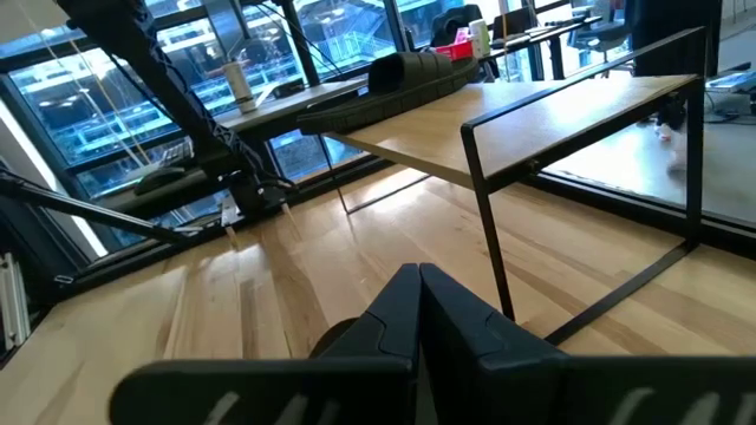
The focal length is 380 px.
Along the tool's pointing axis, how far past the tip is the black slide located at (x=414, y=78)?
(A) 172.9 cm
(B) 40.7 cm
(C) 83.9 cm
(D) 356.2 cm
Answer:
B
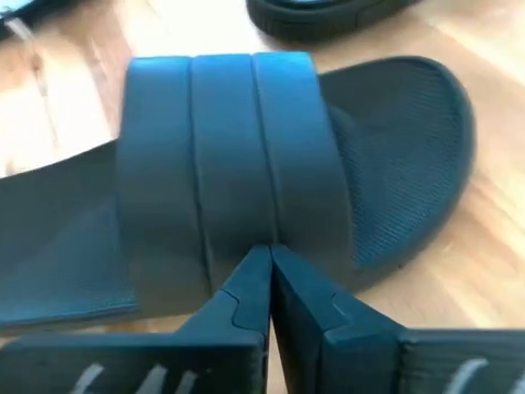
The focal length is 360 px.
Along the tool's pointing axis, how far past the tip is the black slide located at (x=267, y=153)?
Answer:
2.0 cm
